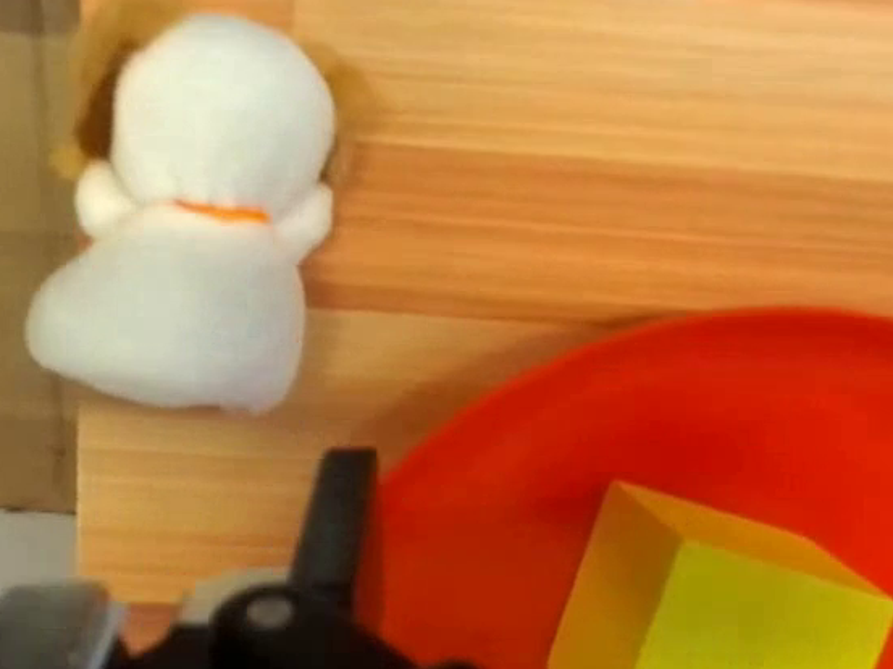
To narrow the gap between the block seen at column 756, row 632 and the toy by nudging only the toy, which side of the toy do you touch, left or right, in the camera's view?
Left
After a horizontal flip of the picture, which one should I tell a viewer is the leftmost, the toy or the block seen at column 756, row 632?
The block
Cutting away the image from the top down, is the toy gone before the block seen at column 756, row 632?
Yes
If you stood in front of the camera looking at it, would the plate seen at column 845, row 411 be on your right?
No
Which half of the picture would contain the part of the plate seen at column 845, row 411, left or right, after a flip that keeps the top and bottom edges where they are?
Left
